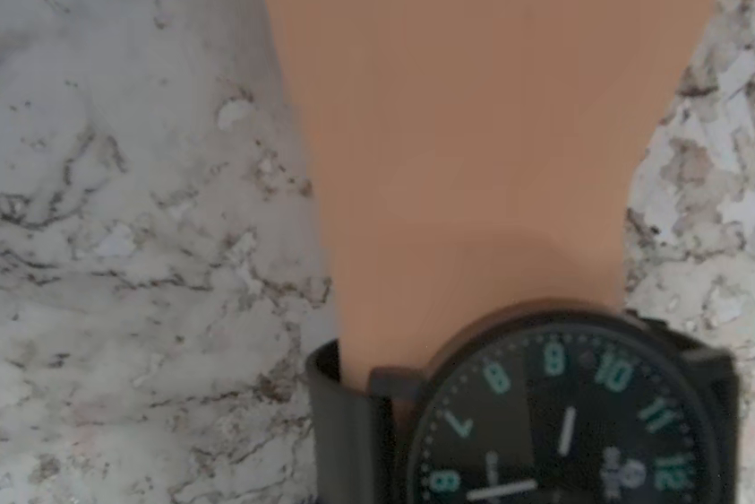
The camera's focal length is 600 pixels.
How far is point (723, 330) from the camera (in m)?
0.133
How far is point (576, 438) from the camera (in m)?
0.083
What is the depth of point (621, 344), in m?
0.081
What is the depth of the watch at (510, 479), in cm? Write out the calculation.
True span ~ 6.0 cm
Opposite edges: (320, 497), (735, 459)
Span in the image = sqrt((735 - 320)**2 + (497 - 459)**2) = 417 px
Distance = focal length * true span / span in the image = 600 * 6.0 / 417 = 8.6 cm
